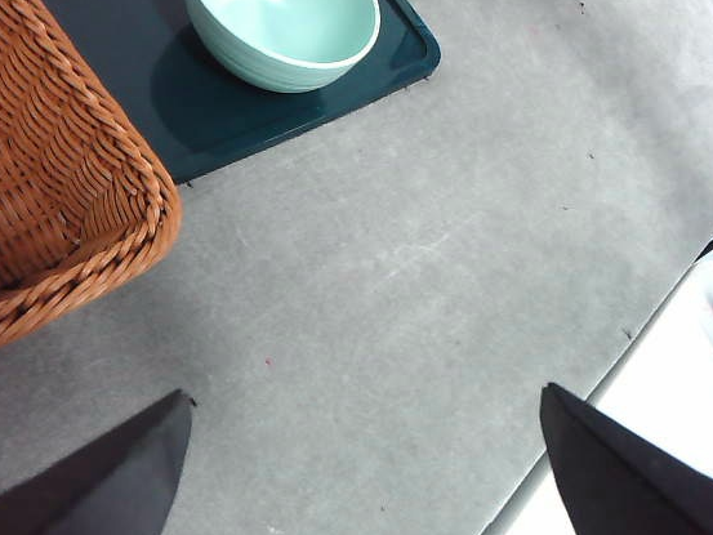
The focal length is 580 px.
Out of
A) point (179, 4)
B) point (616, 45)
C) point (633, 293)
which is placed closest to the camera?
point (179, 4)

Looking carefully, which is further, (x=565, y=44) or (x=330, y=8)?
(x=565, y=44)

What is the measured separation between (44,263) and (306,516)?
0.175 m

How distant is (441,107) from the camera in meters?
0.448

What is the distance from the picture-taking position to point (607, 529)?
9.4 cm

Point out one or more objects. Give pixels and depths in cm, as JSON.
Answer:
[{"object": "basket", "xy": [63, 184], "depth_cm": 28.2}]

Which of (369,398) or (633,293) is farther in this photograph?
(633,293)

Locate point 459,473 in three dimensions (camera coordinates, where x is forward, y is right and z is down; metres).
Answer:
(0.337, 0.059, 0.119)

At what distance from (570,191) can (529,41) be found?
15.4cm

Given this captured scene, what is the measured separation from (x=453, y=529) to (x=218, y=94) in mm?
289

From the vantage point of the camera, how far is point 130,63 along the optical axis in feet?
1.130

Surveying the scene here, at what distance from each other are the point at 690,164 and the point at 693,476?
0.574 meters

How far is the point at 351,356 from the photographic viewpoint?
1.103ft

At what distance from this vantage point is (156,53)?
35.5 centimetres

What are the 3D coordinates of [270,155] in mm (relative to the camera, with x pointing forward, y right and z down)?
(365, -54, -70)

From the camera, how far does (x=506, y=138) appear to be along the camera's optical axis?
0.466 m

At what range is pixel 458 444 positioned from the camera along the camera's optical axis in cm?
34.4

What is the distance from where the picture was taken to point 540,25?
548mm
